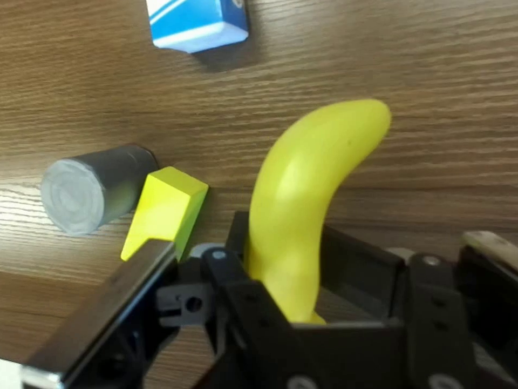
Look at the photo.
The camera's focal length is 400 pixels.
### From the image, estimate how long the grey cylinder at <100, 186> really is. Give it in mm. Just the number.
58

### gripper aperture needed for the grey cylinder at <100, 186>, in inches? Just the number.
1.6

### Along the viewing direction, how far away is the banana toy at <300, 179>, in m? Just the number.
0.140

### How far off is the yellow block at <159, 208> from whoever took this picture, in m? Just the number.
0.235

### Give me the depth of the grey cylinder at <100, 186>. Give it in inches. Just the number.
8.2

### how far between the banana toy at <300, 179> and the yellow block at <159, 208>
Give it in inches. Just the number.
4.5

